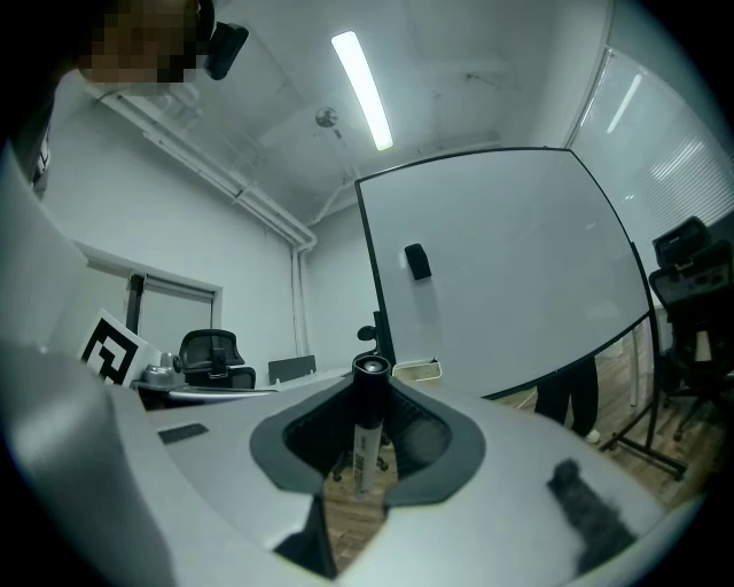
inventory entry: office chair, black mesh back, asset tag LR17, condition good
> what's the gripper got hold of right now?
it's holding an upright marker with a black cap and a pale barrel.
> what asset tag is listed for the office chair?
LR17
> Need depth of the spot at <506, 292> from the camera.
434 mm.
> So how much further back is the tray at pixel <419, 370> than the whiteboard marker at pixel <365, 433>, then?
323 mm.
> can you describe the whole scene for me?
it's a fisheye view of an office-like room with white walls, pipes along the ceiling and a long bright light overhead. there are black office chairs on both sides, a big board on a rolling stand and a wood-look floor. someone's dark-trousered legs show below the board, and part of a person with a blurred face is at the top left.
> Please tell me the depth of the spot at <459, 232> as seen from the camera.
510 mm.
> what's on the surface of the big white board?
a small black block that looks like an eraser is on the board.
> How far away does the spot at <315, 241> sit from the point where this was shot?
2696 mm.
